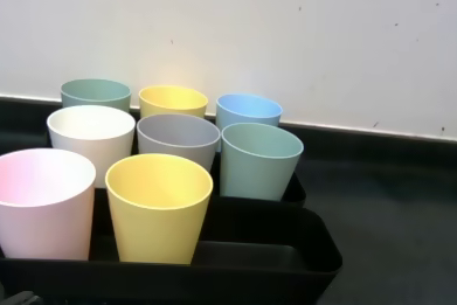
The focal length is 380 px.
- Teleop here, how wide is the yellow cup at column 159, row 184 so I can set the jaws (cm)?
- About 6.7cm, judging by the image.
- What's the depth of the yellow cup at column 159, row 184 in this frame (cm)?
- Approximately 31.8cm.
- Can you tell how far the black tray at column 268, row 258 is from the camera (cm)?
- Roughly 35.7cm.
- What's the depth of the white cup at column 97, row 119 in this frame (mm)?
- I'd estimate 375mm.
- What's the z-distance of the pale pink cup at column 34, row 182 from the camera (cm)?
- The depth is 28.9cm.
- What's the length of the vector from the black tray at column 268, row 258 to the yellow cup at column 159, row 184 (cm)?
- Best guess: 12.5cm.
